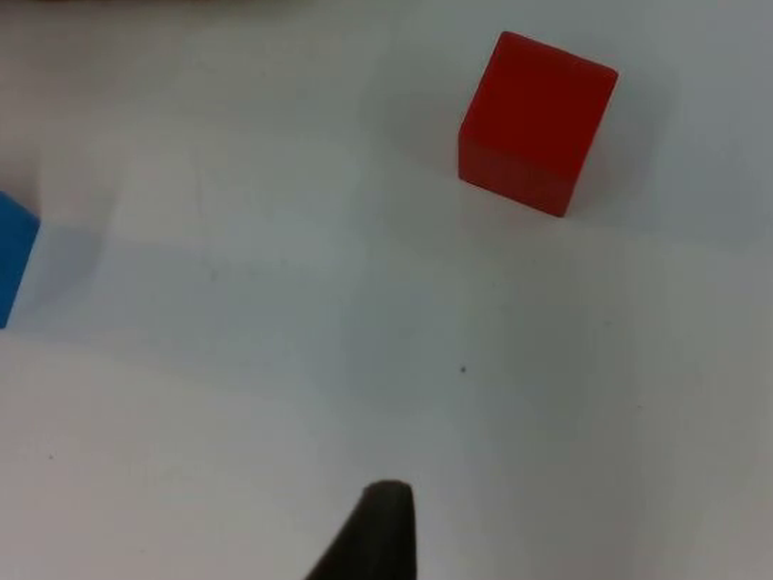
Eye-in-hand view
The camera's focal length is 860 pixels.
### Is the breadth of the red cube smaller than 0.8 inches? (Y/N)
N

